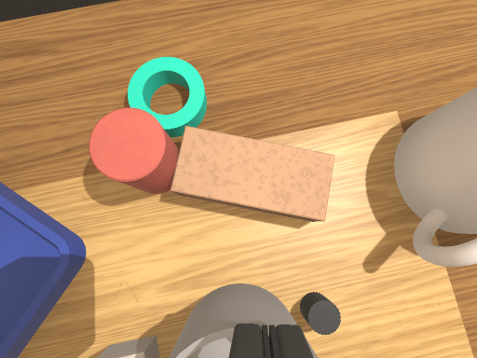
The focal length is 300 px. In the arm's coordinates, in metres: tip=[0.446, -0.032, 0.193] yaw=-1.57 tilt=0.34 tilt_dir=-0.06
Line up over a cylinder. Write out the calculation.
Cylinder: pixel (134, 150)
Spot straight below the gripper: (250, 282)
Offset right in the image ≈ -0.064 m
Offset up in the image ≈ 0.075 m
Image right, in the arm's axes = (cos(yaw), sin(yaw)) = (cos(-1.57), sin(-1.57)) = (0.001, -1.000)
Image up, in the arm's axes = (-sin(yaw), cos(yaw)) = (1.000, 0.001)
Move = offset right × image right + offset up × image up = -0.064 × (0.001, -1.000) + 0.075 × (1.000, 0.001) = (0.075, 0.064) m
Target = tip + move = (0.446, -0.032) + (0.075, 0.064) = (0.521, 0.032) m
Distance to move = √(0.075² + 0.064²) = 0.099 m
Lined up before moving (within 0.02 m)? 0.099 ≥ 0.02, so no
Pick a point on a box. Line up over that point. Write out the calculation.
Box: pixel (253, 174)
Spot straight below the gripper: (250, 282)
Offset right in the image ≈ -0.001 m
Offset up in the image ≈ 0.069 m
Image right, in the arm's axes = (cos(yaw), sin(yaw)) = (cos(-1.57), sin(-1.57)) = (0.001, -1.000)
Image up, in the arm's axes = (-sin(yaw), cos(yaw)) = (1.000, 0.001)
Move = offset right × image right + offset up × image up = -0.001 × (0.001, -1.000) + 0.069 × (1.000, 0.001) = (0.069, 0.001) m
Target = tip + move = (0.446, -0.032) + (0.069, 0.001) = (0.515, -0.031) m
Distance to move = √(0.069² + 0.001²) = 0.069 m
Lined up before moving (within 0.02 m)? 0.069 ≥ 0.02, so no
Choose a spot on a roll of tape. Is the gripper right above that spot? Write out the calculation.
Roll of tape: pixel (165, 75)
Spot straight below the gripper: (250, 282)
Offset right in the image ≈ -0.064 m
Offset up in the image ≈ 0.142 m
Image right, in the arm's axes = (cos(yaw), sin(yaw)) = (cos(-1.57), sin(-1.57)) = (0.001, -1.000)
Image up, in the arm's axes = (-sin(yaw), cos(yaw)) = (1.000, 0.001)
Move = offset right × image right + offset up × image up = -0.064 × (0.001, -1.000) + 0.142 × (1.000, 0.001) = (0.142, 0.064) m
Target = tip + move = (0.446, -0.032) + (0.142, 0.064) = (0.588, 0.032) m
Distance to move = √(0.142² + 0.064²) = 0.156 m
Lined up (within 0.02 m)? 0.156 ≥ 0.02, so no
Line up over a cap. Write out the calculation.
Cap: pixel (320, 313)
Spot straight below the gripper: (250, 282)
Offset right in the image ≈ 0.041 m
Offset up in the image ≈ -0.013 m
Image right, in the arm's axes = (cos(yaw), sin(yaw)) = (cos(-1.57), sin(-1.57)) = (0.001, -1.000)
Image up, in the arm's axes = (-sin(yaw), cos(yaw)) = (1.000, 0.001)
Move = offset right × image right + offset up × image up = 0.041 × (0.001, -1.000) + (-0.013) × (1.000, 0.001) = (-0.013, -0.041) m
Target = tip + move = (0.446, -0.032) + (-0.013, -0.041) = (0.433, -0.073) m
Distance to move = √((-0.013)² + (-0.041)²) = 0.043 m
Lined up before moving (within 0.02 m)? 0.043 ≥ 0.02, so no
